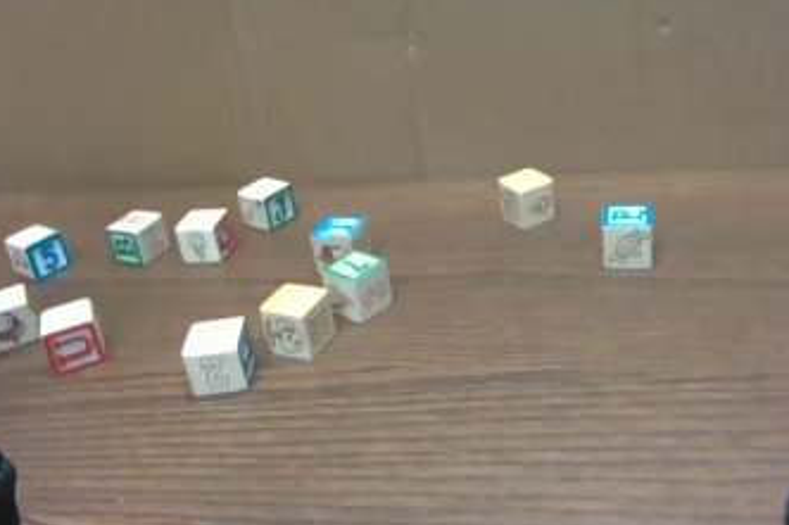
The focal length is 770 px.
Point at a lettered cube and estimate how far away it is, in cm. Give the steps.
Location: (298, 310)
Endpoints: (298, 286), (298, 357)
Size in pixels = 357 − 286 = 71 px
Physical size ≈ 4.1 cm
Distance from the camera = focal length × physical size ÷ size in pixels = 770 × 4.1 ÷ 71 = 44.5 cm
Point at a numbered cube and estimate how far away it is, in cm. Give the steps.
Location: (219, 345)
Endpoints: (213, 322), (224, 393)
Size in pixels = √((224 − 213)² + (393 − 322)²) = 72 px
Physical size ≈ 3.9 cm
Distance from the camera = focal length × physical size ÷ size in pixels = 770 × 3.9 ÷ 72 = 41.7 cm
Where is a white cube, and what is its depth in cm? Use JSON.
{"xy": [3, 310], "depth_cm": 48.1}
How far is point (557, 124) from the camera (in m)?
0.62
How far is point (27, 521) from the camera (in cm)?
35.5
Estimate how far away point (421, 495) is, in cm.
33.8
